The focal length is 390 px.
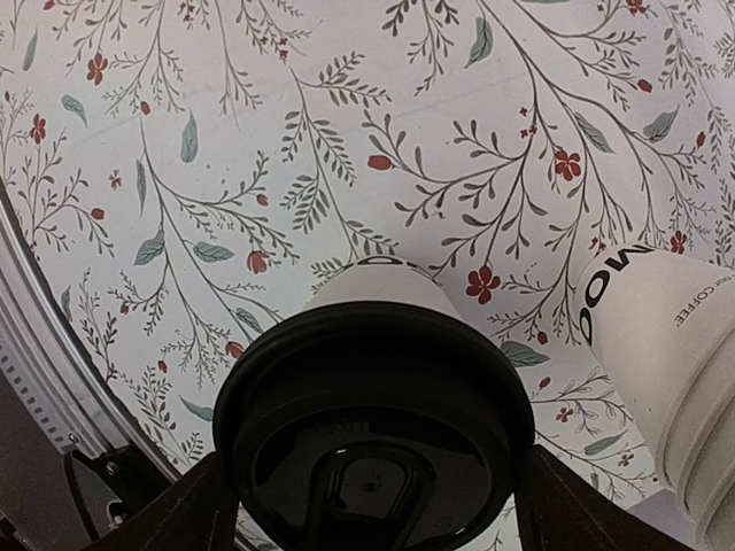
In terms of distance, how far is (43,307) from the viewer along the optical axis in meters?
0.217

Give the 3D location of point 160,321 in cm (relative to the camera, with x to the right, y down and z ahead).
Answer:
(-12.6, 3.0, 21.2)

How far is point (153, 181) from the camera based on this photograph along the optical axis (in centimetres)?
18.7

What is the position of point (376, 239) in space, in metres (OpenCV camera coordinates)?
(0.003, -0.016, 0.190)

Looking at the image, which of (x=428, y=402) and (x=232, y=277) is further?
(x=232, y=277)

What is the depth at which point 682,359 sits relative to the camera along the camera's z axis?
0.094m

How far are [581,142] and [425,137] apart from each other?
0.264 feet

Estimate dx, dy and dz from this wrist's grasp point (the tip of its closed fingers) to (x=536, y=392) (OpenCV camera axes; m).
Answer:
(0.099, 0.019, 0.119)

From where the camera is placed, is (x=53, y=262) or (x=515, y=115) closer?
(x=515, y=115)

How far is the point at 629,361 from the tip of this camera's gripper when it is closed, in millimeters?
106

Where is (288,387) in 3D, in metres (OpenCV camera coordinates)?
(-0.017, 0.025, 0.081)

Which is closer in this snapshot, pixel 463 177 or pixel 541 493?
pixel 541 493

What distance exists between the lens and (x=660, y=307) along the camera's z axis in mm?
116

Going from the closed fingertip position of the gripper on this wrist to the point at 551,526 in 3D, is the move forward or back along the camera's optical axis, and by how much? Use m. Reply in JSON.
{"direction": "back", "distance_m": 0.019}

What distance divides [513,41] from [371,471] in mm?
187

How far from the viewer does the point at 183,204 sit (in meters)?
0.190

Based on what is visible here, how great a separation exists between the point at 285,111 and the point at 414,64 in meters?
0.065

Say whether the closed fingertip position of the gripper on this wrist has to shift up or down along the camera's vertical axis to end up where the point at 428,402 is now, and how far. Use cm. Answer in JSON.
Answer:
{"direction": "up", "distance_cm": 2.6}

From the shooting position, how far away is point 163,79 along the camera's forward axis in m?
0.170

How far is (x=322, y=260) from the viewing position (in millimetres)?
195

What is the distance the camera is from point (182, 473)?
25.2 centimetres

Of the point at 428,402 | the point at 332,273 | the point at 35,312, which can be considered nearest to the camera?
the point at 428,402

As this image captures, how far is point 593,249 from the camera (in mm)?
185

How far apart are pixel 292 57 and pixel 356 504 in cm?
18.3

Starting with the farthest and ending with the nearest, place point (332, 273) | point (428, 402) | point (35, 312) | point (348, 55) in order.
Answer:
point (35, 312)
point (332, 273)
point (348, 55)
point (428, 402)

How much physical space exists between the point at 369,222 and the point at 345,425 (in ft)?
0.402

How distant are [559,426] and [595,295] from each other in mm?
105
